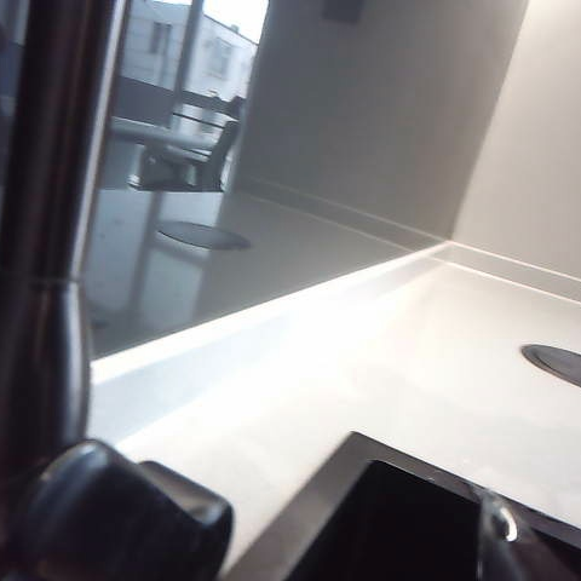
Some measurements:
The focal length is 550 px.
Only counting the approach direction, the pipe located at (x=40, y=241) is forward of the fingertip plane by 8 cm.
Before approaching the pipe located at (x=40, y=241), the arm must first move 7 cm left and 2 cm up.
